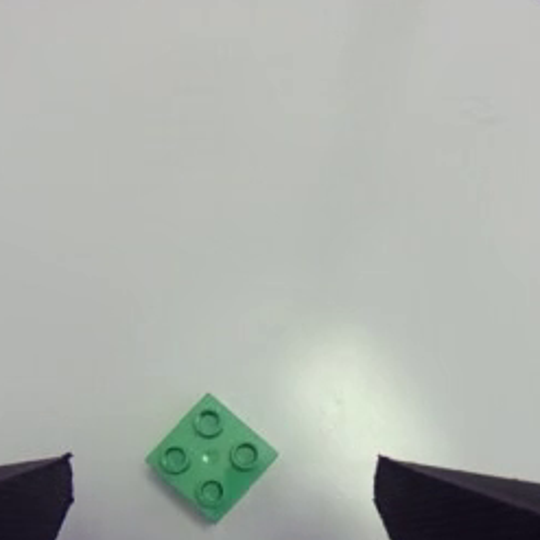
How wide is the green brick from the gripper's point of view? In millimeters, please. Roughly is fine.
31
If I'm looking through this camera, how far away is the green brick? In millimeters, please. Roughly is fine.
157
